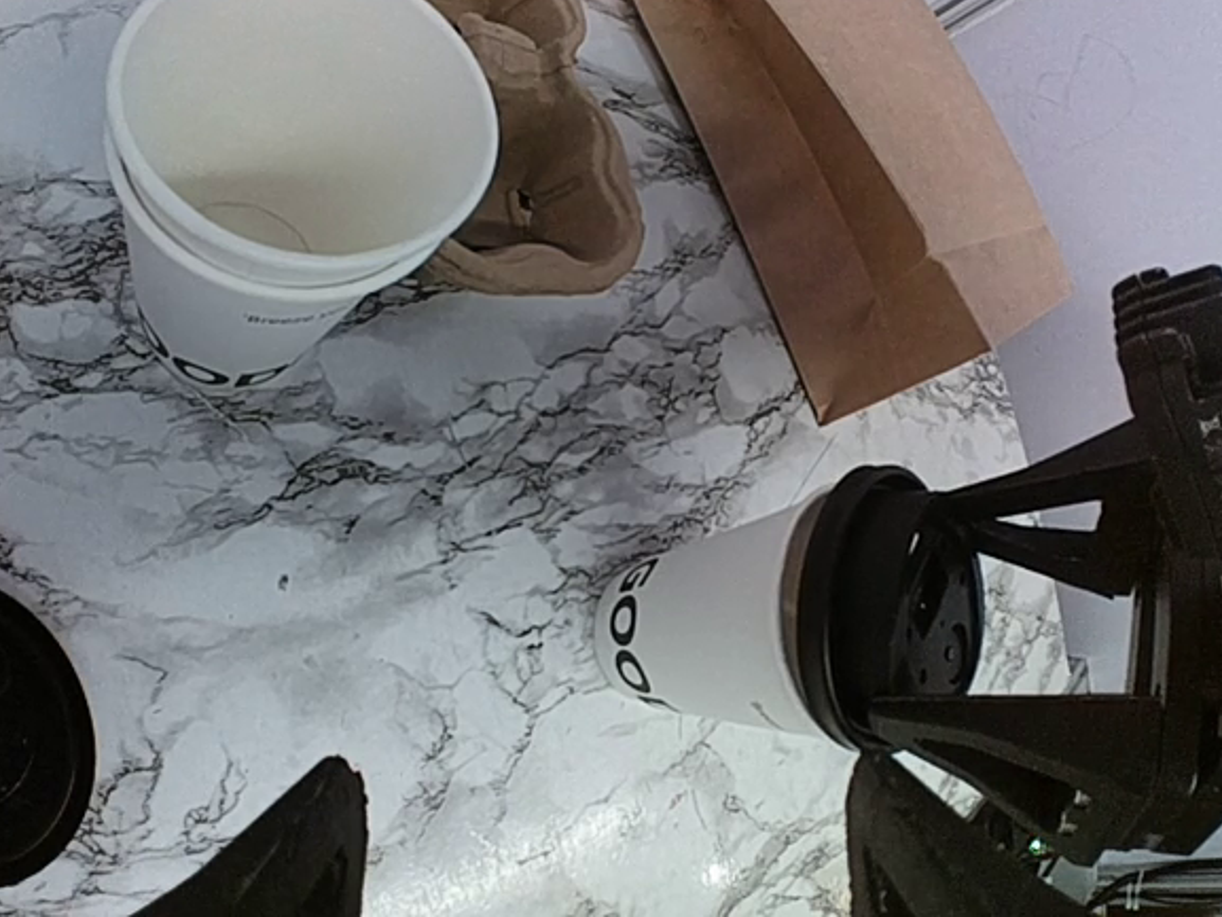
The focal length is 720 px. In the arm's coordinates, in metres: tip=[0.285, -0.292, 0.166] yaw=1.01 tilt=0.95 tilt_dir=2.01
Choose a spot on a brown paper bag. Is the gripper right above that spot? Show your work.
Brown paper bag: pixel (888, 217)
Going straight down, the gripper lands at: (323, 707)
Error right in the picture: about 0.238 m
Error up in the picture: about 0.231 m
Picture right, in the arm's axes = (cos(yaw), sin(yaw)) = (cos(1.01), sin(1.01)) = (0.532, 0.847)
Picture up, in the arm's axes = (-sin(yaw), cos(yaw)) = (-0.847, 0.532)
Move = error right * picture right + error up * picture up = 0.238 * (0.532, 0.847) + 0.231 * (-0.847, 0.532) = (-0.069, 0.324) m
Goal = tip + move = (0.285, -0.292) + (-0.069, 0.324) = (0.216, 0.032) m
Length of the move = sqrt((-0.069)^2 + 0.324^2) = 0.331 m
Lined up (within 0.02 m)? 0.331 >= 0.02, so no
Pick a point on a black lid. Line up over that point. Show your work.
Black lid: pixel (7, 721)
Going straight down, the gripper lands at: (323, 707)
Error right in the picture: about -0.106 m
Error up in the picture: about -0.012 m
Picture right, in the arm's axes = (cos(yaw), sin(yaw)) = (cos(1.01), sin(1.01)) = (0.532, 0.847)
Picture up, in the arm's axes = (-sin(yaw), cos(yaw)) = (-0.847, 0.532)
Move = error right * picture right + error up * picture up = -0.106 * (0.532, 0.847) + (-0.012) * (-0.847, 0.532) = (-0.046, -0.096) m
Goal = tip + move = (0.285, -0.292) + (-0.046, -0.096) = (0.239, -0.388) m
Length of the move = sqrt((-0.046)^2 + (-0.096)^2) = 0.106 m
Lined up already (within 0.02 m)? 0.106 >= 0.02, so no
